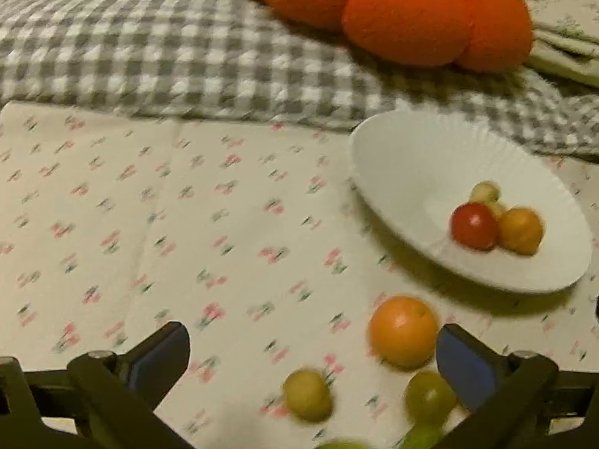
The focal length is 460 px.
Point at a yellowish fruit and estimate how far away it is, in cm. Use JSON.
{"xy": [308, 394], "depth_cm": 20.8}
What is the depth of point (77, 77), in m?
0.366
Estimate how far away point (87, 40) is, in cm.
37.3
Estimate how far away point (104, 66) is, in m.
0.371
